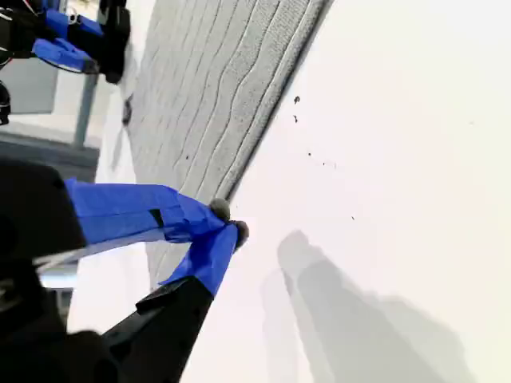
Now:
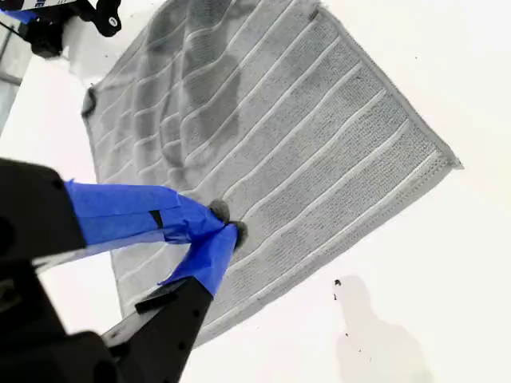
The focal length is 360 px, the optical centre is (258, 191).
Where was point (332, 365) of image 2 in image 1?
[308, 202]
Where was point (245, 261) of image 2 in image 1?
[222, 143]
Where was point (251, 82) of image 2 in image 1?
out of view
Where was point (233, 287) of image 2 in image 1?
[215, 178]
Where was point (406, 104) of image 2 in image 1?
out of view
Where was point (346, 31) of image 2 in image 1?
out of view
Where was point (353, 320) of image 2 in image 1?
[322, 131]
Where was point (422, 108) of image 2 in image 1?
out of view
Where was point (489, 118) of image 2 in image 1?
out of view
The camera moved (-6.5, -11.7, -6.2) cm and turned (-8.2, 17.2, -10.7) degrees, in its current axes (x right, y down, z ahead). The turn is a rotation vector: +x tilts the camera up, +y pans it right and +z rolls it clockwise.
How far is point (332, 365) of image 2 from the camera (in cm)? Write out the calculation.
Match in image 1: (308, 202)
Lens distortion: small
Corrected for the turn = (308, 202) rotated by (8.2, -17.2, 10.7) degrees = (201, 149)
Parallax in y = 149 − 365 = -216 px
Pixels from centre = 149 − 191 = -42 px
Depth = (focal length × move down − pixels from centre × move ahead) ÷ parallax = (360 × (-11.7) − (-42) × (-6.2)) ÷ (-216) = (-4212 − 260.4) ÷ (-216) = -4472.4 ÷ (-216) = 20.7 cm
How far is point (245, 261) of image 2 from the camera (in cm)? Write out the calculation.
Match in image 1: (222, 143)
Lens distortion: small
Corrected for the turn = (222, 143) rotated by (8.2, -17.2, 10.7) degrees = (119, 66)
Parallax in y = 66 − 261 = -195 px
Pixels from centre = 66 − 191 = -125 px
Depth = (focal length × move down − pixels from centre × move ahead) ÷ parallax = (360 × (-11.7) − (-125) × (-6.2)) ÷ (-195) = (-4212 − 775) ÷ (-195) = -4987 ÷ (-195) = 25.6 cm
